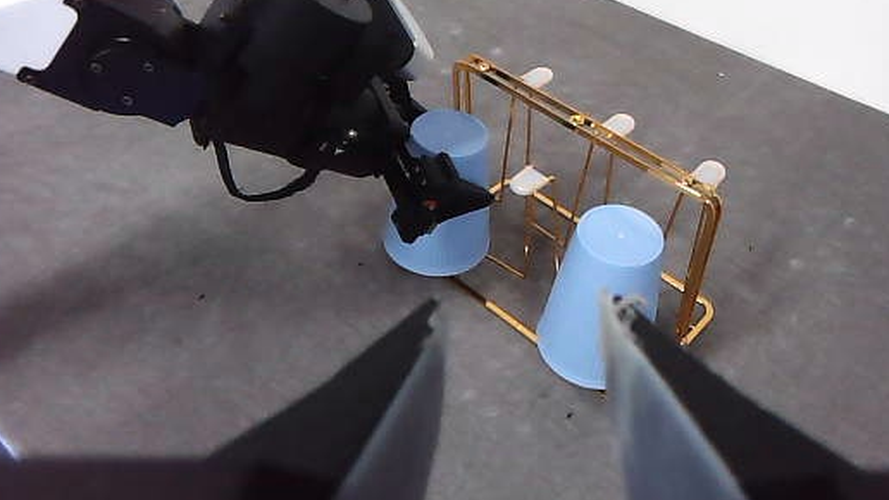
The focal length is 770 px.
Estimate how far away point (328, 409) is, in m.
0.089
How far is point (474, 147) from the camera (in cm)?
52.6
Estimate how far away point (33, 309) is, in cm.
58.2
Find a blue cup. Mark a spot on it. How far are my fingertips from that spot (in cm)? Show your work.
Where the fingertips would meet: at (543, 353), depth ≈ 12.3 cm
Blue cup: at (614, 256), depth ≈ 47.4 cm
Ahead = object depth - fingertip depth = 47.4 - 12.3 = 35.1 cm
Right of the fingertips ≈ 4.6 cm
Down from the fingertips ≈ 2.5 cm
Straight-line distance = √(ahead² + right² + down²) = √(35.1² + 4.6² + 2.5²) = 35.5 cm
